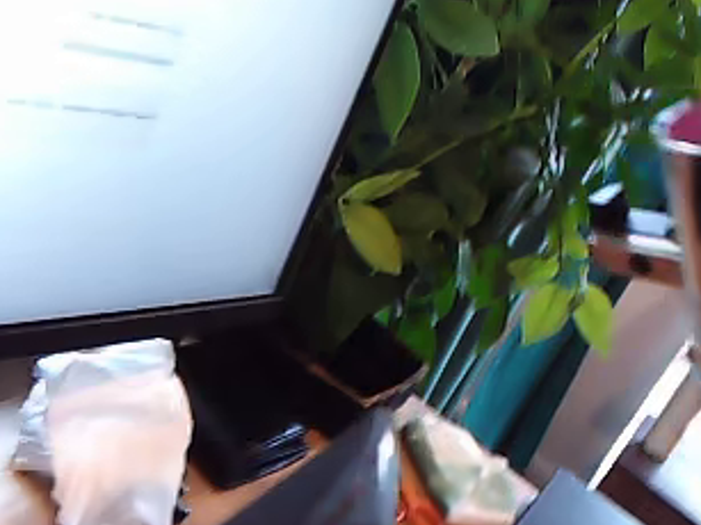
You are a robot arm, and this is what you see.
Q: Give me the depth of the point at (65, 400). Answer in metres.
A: Around 0.581 metres.
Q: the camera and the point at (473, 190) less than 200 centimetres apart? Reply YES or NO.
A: YES
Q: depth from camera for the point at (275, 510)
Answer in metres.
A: Roughly 0.107 metres from the viewpoint.
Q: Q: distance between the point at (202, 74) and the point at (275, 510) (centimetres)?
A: Just about 39.2 centimetres.
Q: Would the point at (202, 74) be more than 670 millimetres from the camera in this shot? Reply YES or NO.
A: NO
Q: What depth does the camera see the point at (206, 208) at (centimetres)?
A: I'd say 53.2 centimetres.
